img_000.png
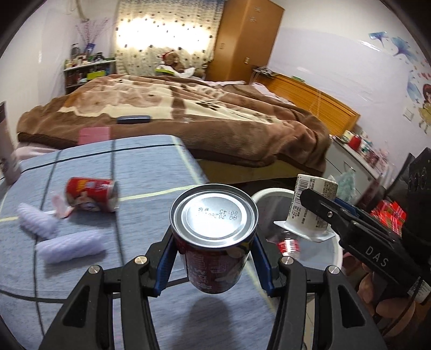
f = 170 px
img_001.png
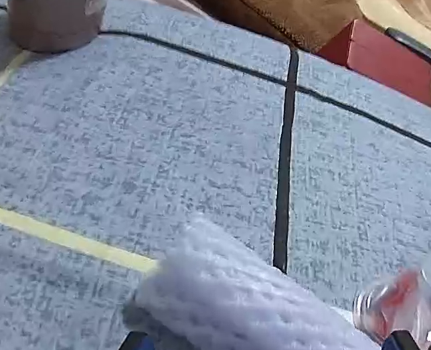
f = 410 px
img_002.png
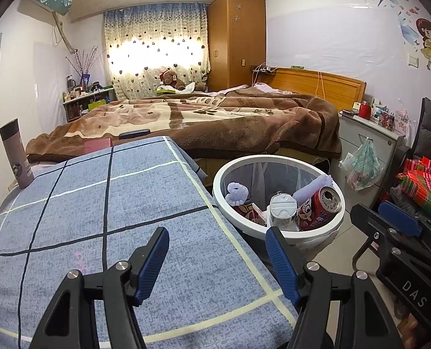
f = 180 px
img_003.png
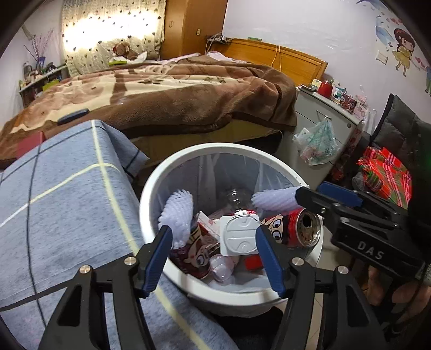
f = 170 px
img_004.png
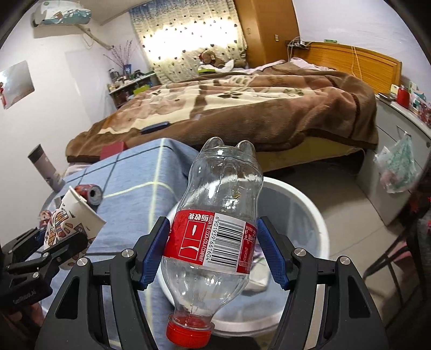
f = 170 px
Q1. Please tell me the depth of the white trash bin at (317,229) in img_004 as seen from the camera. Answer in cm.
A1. 17.9 centimetres

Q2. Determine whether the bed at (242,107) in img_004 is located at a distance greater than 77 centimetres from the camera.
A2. nope

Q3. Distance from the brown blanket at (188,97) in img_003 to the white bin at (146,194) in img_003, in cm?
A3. 50.1 centimetres

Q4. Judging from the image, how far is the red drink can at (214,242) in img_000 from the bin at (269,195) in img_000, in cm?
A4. 28.1 centimetres

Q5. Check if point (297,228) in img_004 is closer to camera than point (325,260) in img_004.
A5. nope

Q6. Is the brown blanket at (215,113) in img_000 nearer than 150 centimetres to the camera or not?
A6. yep

